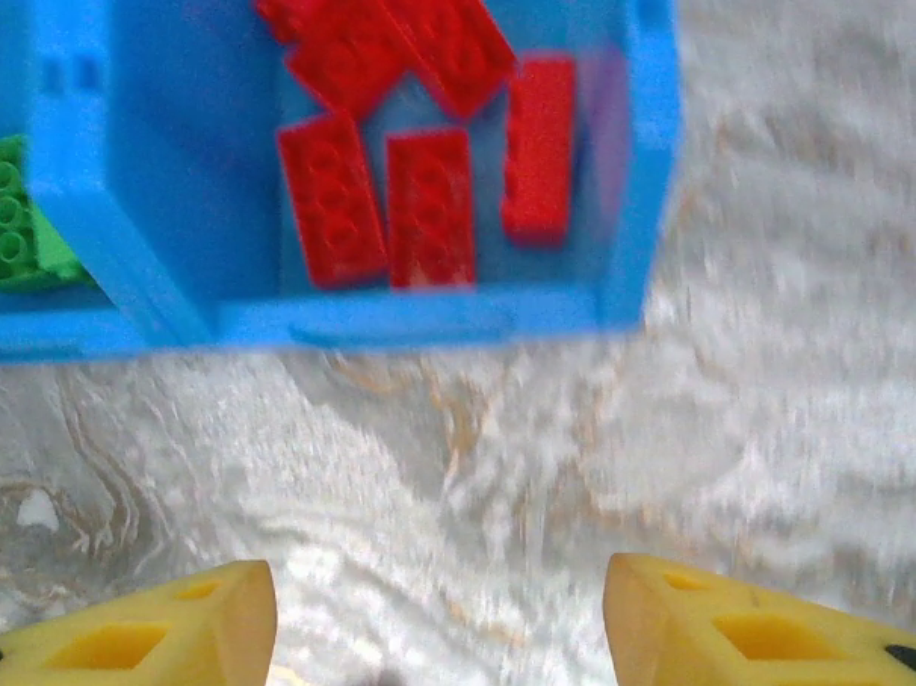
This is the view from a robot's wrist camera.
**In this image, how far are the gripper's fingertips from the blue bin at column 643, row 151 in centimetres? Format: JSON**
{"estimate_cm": 10}

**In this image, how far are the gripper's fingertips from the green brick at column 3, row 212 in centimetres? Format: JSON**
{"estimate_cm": 27}

